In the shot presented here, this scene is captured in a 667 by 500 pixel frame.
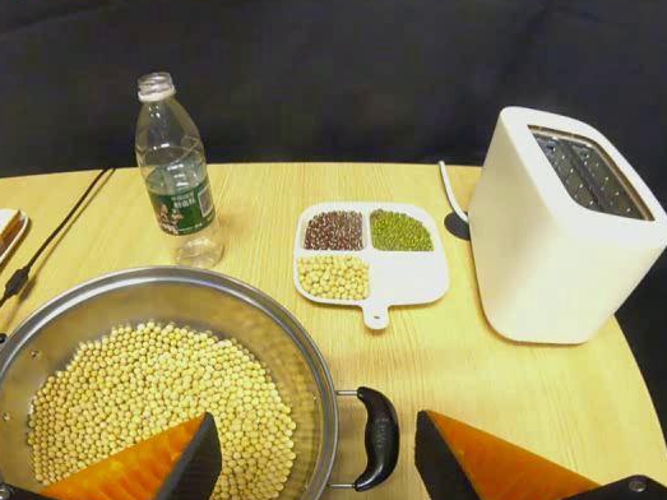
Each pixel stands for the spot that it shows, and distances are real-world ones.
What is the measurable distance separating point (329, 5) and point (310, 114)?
0.208 m

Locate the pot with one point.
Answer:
(160, 295)

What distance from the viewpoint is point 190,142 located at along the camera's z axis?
0.328 m

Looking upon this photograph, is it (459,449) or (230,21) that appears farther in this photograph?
(230,21)

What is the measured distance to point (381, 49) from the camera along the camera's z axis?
58.1 cm

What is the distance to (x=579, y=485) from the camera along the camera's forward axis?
3.13 inches

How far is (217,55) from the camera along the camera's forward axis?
0.570 metres

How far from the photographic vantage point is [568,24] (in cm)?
52.0

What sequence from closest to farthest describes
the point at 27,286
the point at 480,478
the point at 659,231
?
the point at 480,478
the point at 659,231
the point at 27,286

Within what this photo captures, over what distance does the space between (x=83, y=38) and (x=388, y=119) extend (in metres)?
0.530

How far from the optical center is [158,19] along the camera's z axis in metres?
0.509

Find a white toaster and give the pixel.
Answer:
[561,237]

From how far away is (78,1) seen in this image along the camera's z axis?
452 mm

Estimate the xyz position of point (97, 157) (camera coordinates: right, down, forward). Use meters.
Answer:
(-0.431, -0.203, 0.675)

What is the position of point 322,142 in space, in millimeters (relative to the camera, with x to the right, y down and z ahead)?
(-17, -211, 701)

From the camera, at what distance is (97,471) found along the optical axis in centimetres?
8.8

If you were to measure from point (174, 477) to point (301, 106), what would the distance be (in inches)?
25.53

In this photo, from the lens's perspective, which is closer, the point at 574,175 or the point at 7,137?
the point at 574,175

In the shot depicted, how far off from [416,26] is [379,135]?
22.5cm
